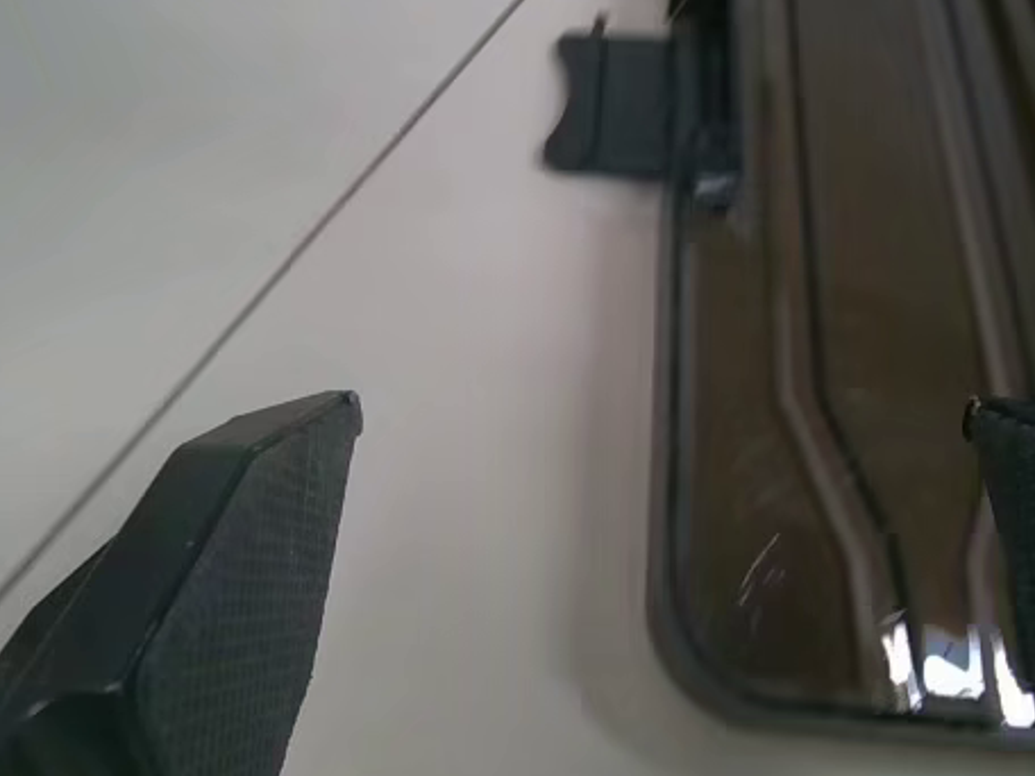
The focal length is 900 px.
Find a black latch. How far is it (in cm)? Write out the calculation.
Position in the image: (650, 114)
Endpoints: (568, 90), (734, 90)
Apparent size = 734 - 568 = 166 px
True size ≈ 3.1 cm
Distance from the camera = focal length × true size / apparent size = 900 × 3.1 / 166 = 16.8 cm
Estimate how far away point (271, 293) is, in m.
0.14
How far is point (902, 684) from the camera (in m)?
0.11
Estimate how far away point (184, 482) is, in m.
0.07
